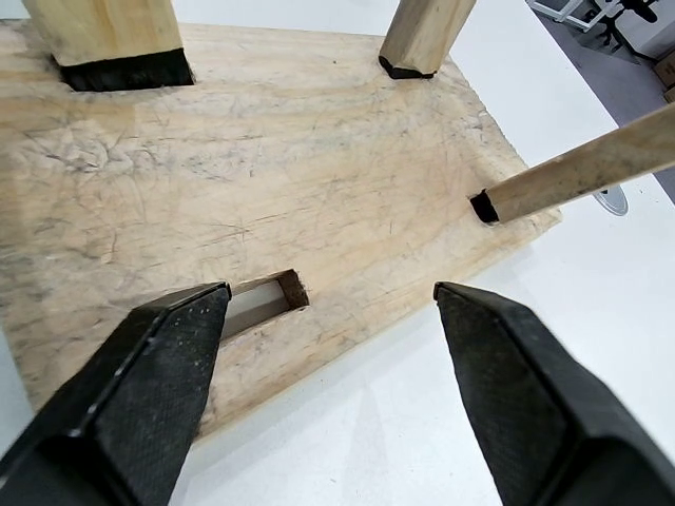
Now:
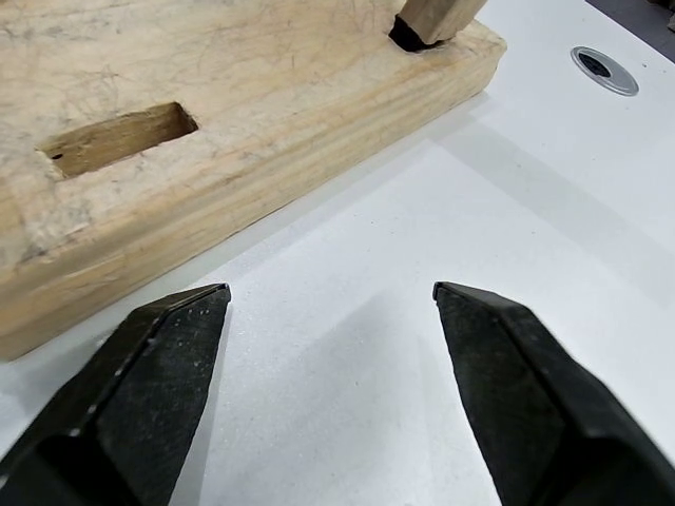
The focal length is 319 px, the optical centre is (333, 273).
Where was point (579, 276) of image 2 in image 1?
hidden
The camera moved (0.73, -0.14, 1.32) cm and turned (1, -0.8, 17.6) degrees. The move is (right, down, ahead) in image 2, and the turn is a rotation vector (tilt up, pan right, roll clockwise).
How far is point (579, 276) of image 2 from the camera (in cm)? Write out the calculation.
In image 1: hidden, so can't triangulate
Depth ≈ 14.0 cm
